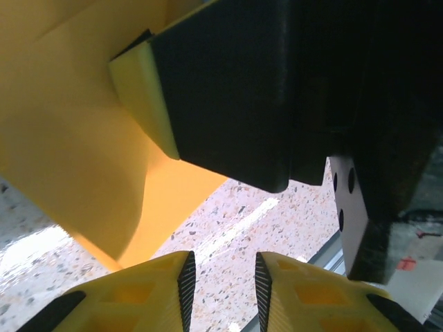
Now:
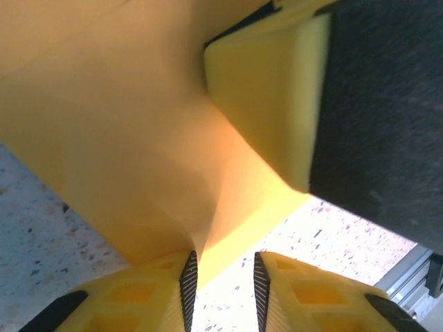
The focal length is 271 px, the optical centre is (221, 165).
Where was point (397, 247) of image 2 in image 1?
[328, 222]
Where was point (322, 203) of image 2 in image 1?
[239, 182]
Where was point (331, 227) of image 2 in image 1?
[253, 204]
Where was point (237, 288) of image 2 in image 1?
hidden
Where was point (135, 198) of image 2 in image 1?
[64, 180]
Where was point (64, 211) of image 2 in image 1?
[3, 192]
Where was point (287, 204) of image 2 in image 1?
[205, 184]
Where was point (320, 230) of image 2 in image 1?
[244, 207]
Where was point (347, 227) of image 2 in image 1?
[271, 204]
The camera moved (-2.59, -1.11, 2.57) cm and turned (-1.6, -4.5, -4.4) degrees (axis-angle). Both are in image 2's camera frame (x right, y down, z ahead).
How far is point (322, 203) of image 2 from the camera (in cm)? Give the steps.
Match in image 1: (239, 182)
Lens distortion: small
Without the rotation = (239, 182) rotated by (1.6, 4.5, 4.4) degrees = (259, 177)
Disparity in x = 259 - 322 = -63 px
Pixels from centre = 259 - 221 = 38 px
Depth = (focal length * move right - pixels from centre * move ahead) / disparity = (271 * (-2.59) - 38 * 2.57) / (-63) = (-701.89 - 97.66) / (-63) = -799.55 / (-63) = 12.7 cm
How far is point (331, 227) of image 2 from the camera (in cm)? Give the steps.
Match in image 1: (253, 204)
Lens distortion: small
Without the rotation = (253, 204) rotated by (1.6, 4.5, 4.4) degrees = (272, 200)
Disparity in x = 272 - 331 = -59 px
Pixels from centre = 272 - 221 = 51 px
Depth = (focal length * move right - pixels from centre * move ahead) / disparity = (271 * (-2.59) - 51 * 2.57) / (-59) = (-701.89 - 131.07) / (-59) = -832.96 / (-59) = 14.1 cm
